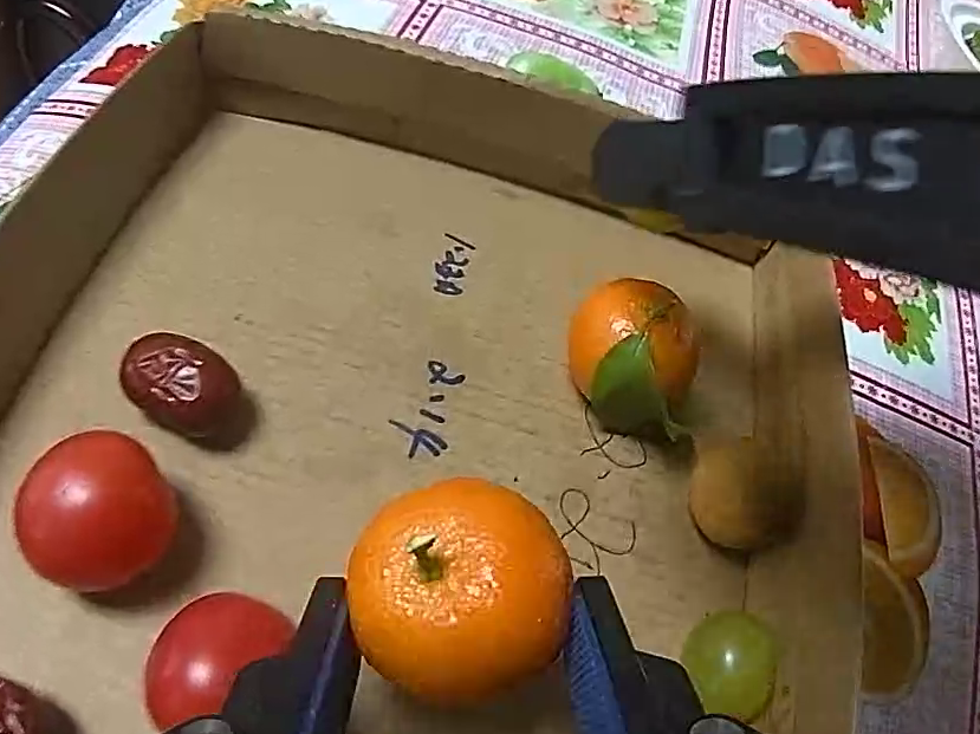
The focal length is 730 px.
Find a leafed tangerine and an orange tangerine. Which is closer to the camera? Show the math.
Leafed tangerine: pixel (631, 344), depth ≈ 16.3 cm
Orange tangerine: pixel (456, 589), depth ≈ 10.3 cm
Comparison: 10.3 < 16.3
Closer: orange tangerine
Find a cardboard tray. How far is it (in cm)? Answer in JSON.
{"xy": [47, 247], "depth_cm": 16.4}
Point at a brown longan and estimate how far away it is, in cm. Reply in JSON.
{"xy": [732, 478], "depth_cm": 16.2}
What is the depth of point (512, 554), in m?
0.107
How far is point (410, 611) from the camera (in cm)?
10.3
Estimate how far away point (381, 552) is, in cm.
10.9
